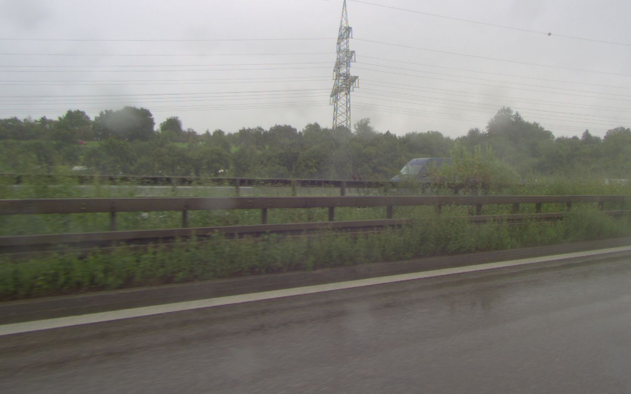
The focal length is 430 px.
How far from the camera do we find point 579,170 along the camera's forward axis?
1388 centimetres

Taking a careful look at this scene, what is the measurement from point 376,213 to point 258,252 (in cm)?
323

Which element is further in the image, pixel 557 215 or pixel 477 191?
pixel 477 191

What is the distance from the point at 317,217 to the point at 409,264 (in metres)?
1.85

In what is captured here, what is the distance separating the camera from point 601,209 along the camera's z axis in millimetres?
11547

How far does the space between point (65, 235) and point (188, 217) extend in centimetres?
184

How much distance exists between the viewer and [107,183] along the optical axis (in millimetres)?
7429

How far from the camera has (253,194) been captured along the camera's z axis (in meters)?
8.02

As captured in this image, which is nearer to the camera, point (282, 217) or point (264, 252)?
point (264, 252)

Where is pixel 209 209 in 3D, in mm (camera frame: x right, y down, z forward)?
(-1882, 204, 7659)

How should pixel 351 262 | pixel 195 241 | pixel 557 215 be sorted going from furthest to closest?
pixel 557 215, pixel 351 262, pixel 195 241

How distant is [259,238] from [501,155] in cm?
896

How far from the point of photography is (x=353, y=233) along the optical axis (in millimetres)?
7465

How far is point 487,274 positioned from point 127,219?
6975 millimetres

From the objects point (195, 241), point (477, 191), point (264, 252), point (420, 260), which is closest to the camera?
point (195, 241)

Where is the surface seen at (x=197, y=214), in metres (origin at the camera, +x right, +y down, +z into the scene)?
(-2.03, 0.29, 7.47)

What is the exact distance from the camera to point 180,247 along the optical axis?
601 centimetres

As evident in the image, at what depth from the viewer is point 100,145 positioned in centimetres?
7866

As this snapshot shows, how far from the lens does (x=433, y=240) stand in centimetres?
823

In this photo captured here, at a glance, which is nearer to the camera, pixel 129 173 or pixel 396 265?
pixel 396 265

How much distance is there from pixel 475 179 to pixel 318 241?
22.9 feet

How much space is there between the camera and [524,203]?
1098 centimetres

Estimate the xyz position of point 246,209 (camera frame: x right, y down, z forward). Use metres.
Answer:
(-1.27, 0.21, 7.93)
